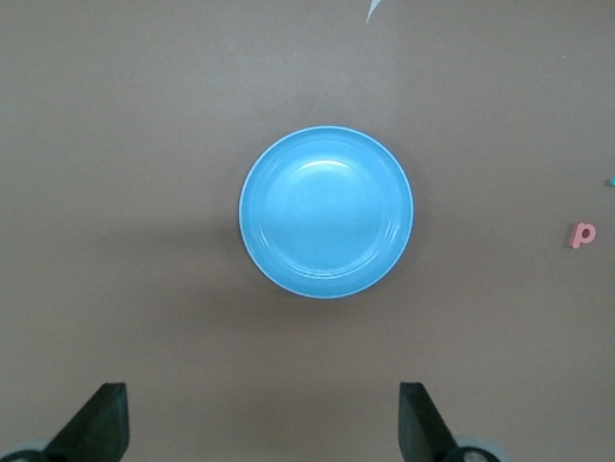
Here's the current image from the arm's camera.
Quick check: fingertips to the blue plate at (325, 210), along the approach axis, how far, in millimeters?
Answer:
I'd say 379 millimeters.
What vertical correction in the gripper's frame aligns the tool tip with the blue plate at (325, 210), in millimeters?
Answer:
The gripper should go 39 millimeters up.
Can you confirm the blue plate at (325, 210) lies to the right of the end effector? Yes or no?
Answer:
yes
